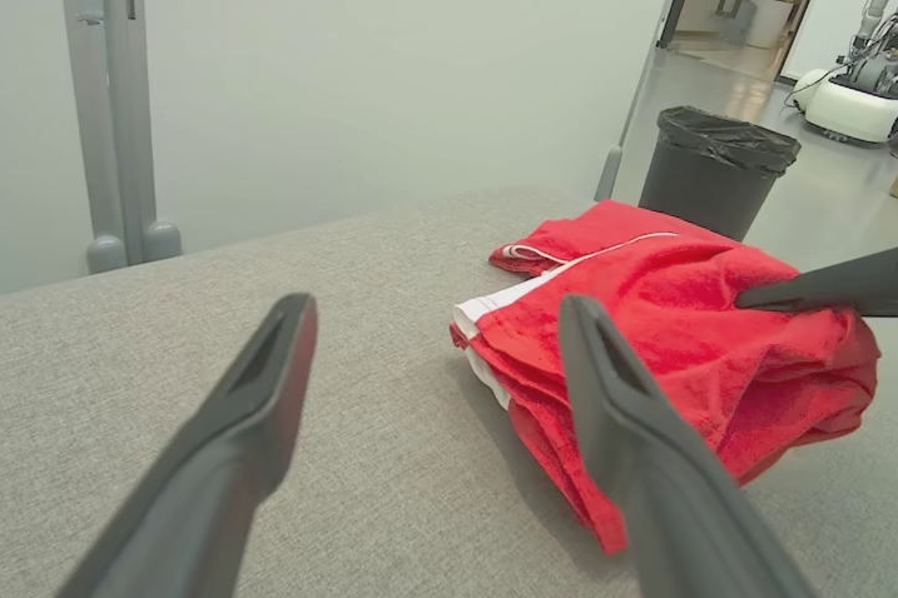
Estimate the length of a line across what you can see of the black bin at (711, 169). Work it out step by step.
Actual size ≈ 23.8 cm
Endpoints: (654, 150), (770, 190)
Size in the image = √((770 - 654)² + (190 - 150)²) = 123 px
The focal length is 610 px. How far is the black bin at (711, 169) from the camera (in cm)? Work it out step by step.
Depth = focal length · actual size / size in the image = 610 · 23.8 / 123 = 118.0 cm
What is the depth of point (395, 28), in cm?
80.7
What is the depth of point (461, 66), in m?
0.913
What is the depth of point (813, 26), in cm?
344.1
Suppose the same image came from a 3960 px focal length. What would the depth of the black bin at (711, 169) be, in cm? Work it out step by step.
Depth = focal length · actual size / size in the image = 3960 · 23.8 / 123 = 766.2 cm
